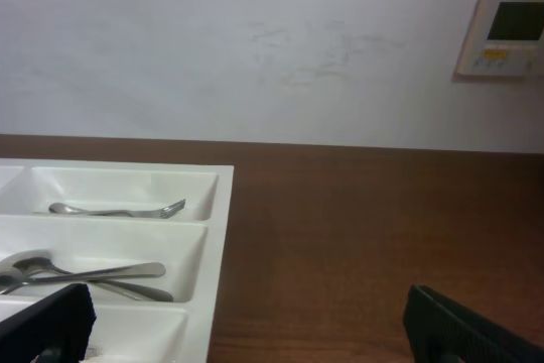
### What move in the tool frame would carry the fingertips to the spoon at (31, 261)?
21.5 cm to the left, then 13.8 cm down, then 18.9 cm forward

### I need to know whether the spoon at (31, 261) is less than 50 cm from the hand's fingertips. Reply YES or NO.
YES

